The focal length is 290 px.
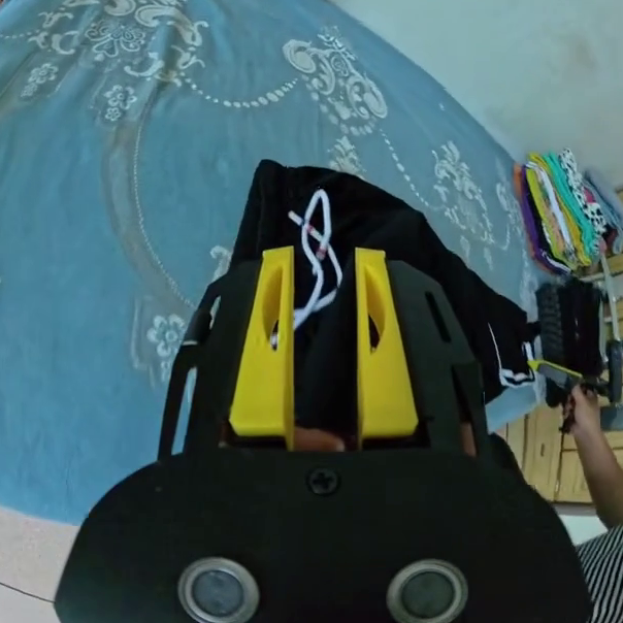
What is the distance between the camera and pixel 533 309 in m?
0.704

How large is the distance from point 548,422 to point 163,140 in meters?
2.045

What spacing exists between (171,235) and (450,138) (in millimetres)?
678

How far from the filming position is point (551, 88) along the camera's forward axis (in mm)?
548

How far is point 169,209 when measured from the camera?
0.239 m

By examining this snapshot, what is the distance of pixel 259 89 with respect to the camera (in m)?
0.307

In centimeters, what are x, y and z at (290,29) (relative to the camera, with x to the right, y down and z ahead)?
(-4.3, -48.4, 34.8)

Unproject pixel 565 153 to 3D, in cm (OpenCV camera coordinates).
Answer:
(85.6, -48.7, 63.6)

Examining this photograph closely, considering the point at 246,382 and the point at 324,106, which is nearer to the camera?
the point at 246,382

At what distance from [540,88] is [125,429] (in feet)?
4.084

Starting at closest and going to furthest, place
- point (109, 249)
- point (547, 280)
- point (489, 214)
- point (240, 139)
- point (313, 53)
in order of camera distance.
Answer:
point (109, 249)
point (240, 139)
point (313, 53)
point (489, 214)
point (547, 280)

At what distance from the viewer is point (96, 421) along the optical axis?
7.30 inches

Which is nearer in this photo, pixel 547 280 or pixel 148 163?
pixel 148 163

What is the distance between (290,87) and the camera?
0.335 metres

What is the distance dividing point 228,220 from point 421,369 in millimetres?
248

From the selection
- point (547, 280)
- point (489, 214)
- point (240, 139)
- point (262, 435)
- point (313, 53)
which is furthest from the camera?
point (547, 280)

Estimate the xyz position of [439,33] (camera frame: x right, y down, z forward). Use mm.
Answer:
(338, -708, 478)

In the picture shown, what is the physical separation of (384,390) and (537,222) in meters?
1.026

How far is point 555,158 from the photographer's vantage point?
0.657m

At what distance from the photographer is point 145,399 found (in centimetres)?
21.0

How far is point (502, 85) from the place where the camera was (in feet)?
1.951

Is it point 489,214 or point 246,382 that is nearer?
point 246,382

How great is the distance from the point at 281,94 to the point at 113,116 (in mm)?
226
